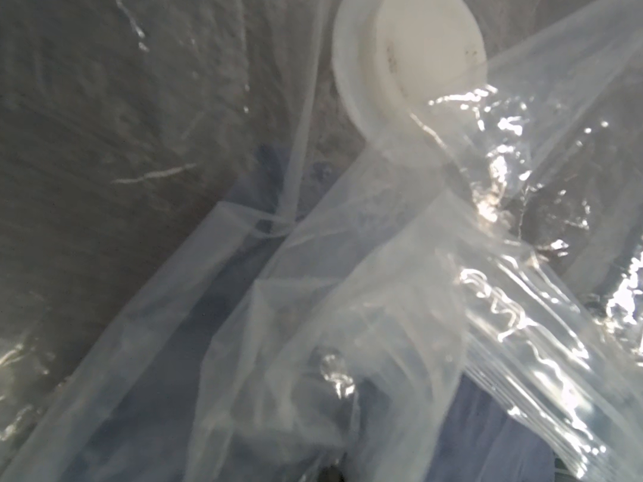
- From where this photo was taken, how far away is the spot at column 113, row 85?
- 10.6 centimetres.
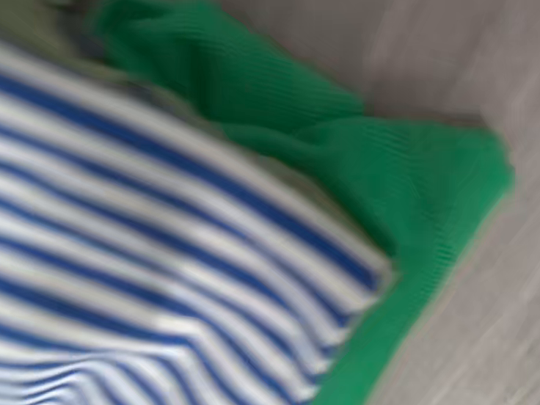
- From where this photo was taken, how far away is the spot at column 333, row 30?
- 14.8 centimetres.
